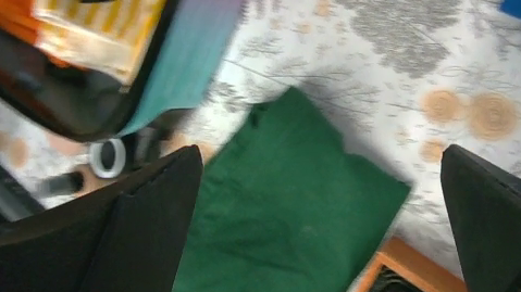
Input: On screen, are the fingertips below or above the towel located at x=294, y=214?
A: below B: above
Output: B: above
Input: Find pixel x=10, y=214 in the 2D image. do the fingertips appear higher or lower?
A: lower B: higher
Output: B: higher
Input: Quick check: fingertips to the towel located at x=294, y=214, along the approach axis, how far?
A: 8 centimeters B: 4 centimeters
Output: A: 8 centimeters
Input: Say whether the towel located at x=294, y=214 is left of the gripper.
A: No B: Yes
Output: B: Yes
